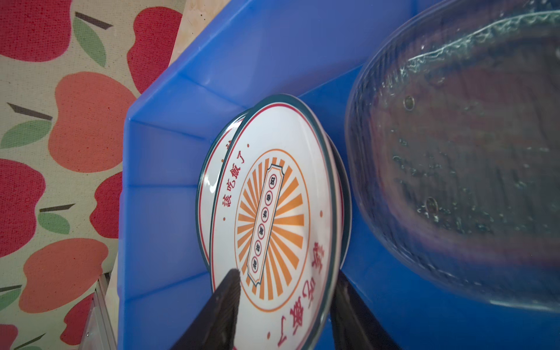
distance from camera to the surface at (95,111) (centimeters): 38
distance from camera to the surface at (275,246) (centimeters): 14
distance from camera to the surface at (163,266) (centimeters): 20
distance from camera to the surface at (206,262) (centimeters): 21
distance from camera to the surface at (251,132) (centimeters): 18
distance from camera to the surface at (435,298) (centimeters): 12
